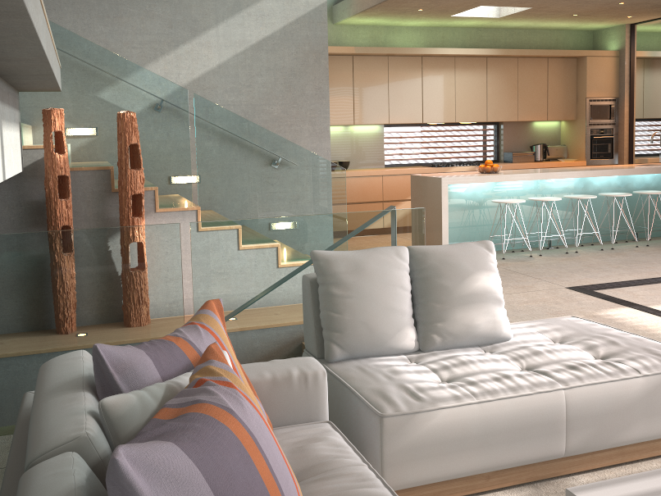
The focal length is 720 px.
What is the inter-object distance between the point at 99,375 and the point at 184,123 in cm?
402

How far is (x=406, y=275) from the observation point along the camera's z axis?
11.2 feet

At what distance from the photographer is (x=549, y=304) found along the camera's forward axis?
19.3ft

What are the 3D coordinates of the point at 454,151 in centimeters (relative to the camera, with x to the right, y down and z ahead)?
(192, -149, 1110)

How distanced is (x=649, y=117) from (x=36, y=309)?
10617 millimetres

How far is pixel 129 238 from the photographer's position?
11.9 ft

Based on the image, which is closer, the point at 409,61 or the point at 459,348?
the point at 459,348

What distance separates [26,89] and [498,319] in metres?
3.59

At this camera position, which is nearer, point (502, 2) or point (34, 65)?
point (34, 65)

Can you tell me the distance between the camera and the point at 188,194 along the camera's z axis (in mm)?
5783

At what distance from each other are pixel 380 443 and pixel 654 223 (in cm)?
770

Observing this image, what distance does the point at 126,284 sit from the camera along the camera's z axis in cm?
365

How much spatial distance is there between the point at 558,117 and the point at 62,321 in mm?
9142

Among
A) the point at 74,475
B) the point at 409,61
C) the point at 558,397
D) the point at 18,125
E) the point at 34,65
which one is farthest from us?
the point at 409,61

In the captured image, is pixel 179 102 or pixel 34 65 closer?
pixel 34 65

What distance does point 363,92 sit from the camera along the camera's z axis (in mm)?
9922

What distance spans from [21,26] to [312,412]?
162cm

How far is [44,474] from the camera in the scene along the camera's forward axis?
1.49 meters

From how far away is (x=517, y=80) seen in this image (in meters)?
10.7

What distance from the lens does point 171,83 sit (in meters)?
5.61

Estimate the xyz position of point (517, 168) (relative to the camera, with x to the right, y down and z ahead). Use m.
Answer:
(2.75, -1.17, 10.61)

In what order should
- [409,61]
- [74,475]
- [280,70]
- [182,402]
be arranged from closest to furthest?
[74,475] → [182,402] → [280,70] → [409,61]

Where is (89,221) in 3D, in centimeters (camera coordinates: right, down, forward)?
(-182, -20, 549)
